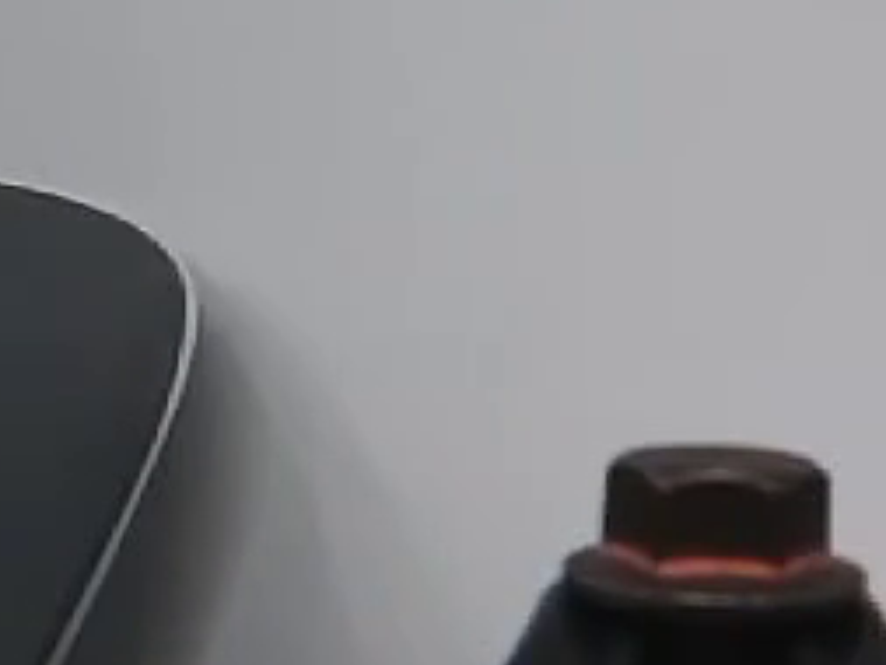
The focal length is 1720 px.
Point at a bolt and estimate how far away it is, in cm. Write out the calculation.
Position in the image: (716, 512)
Endpoints: (604, 504), (828, 504)
Apparent span = 828 − 604 = 224 px
True span ≈ 1.5 cm
Depth = focal length × true span / apparent span = 1720 × 1.5 / 224 = 11.5 cm
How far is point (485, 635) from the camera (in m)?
0.84
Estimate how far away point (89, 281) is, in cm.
91.7
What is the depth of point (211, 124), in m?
0.93
